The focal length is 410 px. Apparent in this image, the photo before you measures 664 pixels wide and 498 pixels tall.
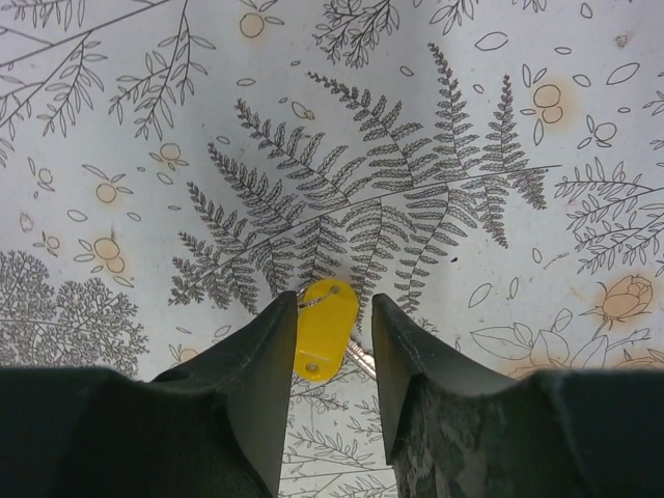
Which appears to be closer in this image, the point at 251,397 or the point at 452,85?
the point at 251,397

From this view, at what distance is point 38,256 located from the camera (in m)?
0.175

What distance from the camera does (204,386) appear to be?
6.7cm

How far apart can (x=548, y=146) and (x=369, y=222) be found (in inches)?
2.71

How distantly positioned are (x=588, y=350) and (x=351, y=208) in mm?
112

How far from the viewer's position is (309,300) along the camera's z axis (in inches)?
6.41

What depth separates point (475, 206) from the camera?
0.495 feet

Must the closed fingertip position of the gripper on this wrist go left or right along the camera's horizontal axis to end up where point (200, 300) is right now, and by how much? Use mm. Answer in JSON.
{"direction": "left", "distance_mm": 57}

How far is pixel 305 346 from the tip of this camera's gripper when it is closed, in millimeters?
29

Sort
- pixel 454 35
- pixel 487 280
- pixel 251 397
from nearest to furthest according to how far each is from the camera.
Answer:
1. pixel 251 397
2. pixel 454 35
3. pixel 487 280

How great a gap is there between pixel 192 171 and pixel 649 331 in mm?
190

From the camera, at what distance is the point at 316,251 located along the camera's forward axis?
16.2 cm

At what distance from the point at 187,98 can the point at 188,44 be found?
0.73 inches

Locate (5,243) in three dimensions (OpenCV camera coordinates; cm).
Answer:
(-14.4, -0.5, 17.5)

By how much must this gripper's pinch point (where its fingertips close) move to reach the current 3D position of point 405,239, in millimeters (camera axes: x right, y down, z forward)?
(27, -24, 8)

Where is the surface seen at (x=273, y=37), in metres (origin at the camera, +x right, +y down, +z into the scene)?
(-0.022, -0.076, 0.142)

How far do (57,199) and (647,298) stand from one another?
23.9cm

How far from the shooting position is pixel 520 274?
0.513 feet

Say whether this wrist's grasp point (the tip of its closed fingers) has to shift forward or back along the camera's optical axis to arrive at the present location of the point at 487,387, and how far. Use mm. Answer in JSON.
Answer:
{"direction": "back", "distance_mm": 81}

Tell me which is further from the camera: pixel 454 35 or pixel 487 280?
pixel 487 280

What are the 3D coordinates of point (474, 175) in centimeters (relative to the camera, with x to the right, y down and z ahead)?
(5.1, -2.8, 14.8)

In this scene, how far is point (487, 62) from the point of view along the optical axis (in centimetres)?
13.7

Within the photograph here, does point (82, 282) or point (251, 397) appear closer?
point (251, 397)

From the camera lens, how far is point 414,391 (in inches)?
2.80

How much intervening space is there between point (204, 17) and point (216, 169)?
0.175 feet

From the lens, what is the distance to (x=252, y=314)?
0.172 m

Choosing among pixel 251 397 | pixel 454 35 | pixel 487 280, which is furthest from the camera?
pixel 487 280
